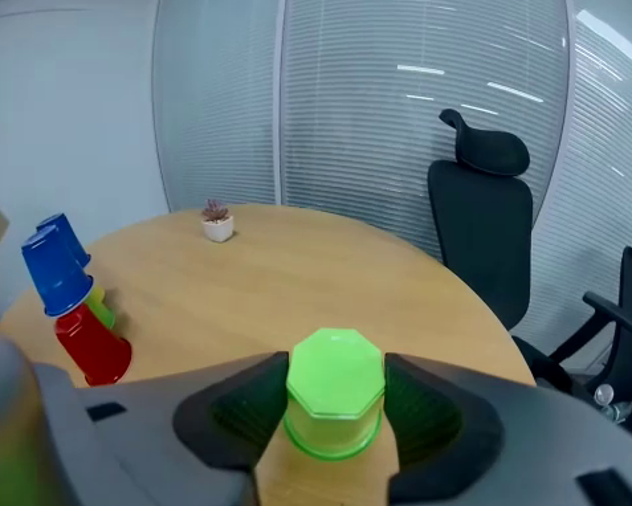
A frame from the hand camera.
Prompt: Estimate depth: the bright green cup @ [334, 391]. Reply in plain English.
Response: From where the picture was taken, the bright green cup @ [334, 391] is about 3.2 inches away.

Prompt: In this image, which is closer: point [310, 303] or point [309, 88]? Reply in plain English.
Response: For point [310, 303] versus point [309, 88], closer to the camera is point [310, 303].

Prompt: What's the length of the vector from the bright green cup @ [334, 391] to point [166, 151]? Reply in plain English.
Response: The Euclidean distance from the bright green cup @ [334, 391] to point [166, 151] measures 67.7 inches.

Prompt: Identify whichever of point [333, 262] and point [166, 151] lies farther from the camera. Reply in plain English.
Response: Looking at point [333, 262] and point [166, 151], the one further back is point [166, 151].

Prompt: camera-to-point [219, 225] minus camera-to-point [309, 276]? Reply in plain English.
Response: Along the depth axis, point [219, 225] lies beyond point [309, 276] by 2.8 inches.

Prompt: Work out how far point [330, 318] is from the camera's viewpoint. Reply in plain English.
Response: Point [330, 318] has a depth from the camera of 10.1 inches.

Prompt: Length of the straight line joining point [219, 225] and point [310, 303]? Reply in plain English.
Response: The distance of point [219, 225] from point [310, 303] is about 10.7 inches.

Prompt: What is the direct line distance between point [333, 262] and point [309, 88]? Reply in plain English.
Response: Going straight from point [333, 262] to point [309, 88] covers 28.9 inches.

